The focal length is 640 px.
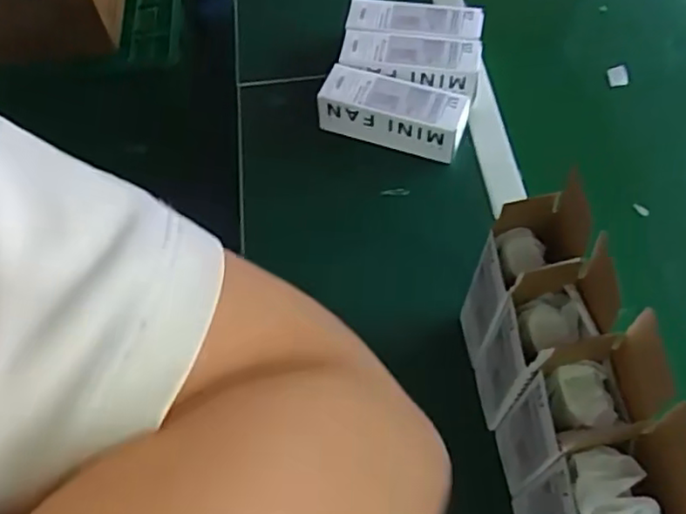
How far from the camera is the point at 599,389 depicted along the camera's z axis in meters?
0.462

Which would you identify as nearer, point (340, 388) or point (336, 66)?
point (340, 388)

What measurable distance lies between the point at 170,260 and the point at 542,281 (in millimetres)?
396

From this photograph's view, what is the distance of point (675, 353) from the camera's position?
734 millimetres

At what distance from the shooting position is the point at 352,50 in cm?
82.3

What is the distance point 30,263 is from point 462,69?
728 mm

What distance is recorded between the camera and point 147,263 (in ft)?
0.512

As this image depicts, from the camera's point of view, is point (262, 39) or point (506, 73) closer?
point (506, 73)

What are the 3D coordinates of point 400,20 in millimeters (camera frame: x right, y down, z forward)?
(76, -312, 846)

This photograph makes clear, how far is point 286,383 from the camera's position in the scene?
0.163m

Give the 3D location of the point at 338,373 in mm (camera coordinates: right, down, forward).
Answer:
(-1, 31, 173)

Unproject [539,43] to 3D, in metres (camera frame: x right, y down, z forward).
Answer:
(0.431, -0.469, 1.418)

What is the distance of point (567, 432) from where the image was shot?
1.526 ft

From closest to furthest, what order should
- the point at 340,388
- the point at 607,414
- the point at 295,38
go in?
the point at 340,388
the point at 607,414
the point at 295,38

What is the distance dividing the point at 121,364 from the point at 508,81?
4.833 ft

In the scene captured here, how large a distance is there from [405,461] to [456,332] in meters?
0.514

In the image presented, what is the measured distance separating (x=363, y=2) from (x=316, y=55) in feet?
2.919

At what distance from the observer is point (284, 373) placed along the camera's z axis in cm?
16.4

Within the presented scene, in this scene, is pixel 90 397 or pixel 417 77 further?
pixel 417 77

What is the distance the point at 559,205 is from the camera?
0.530m

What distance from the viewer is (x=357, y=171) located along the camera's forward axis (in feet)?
2.910

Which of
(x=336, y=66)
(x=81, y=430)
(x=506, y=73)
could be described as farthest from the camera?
(x=506, y=73)

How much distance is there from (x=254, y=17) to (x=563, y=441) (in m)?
1.482
